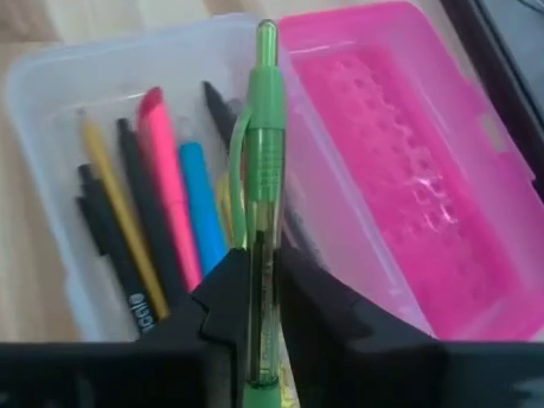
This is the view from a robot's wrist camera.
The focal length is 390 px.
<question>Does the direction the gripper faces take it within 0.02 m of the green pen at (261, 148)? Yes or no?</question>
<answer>no</answer>
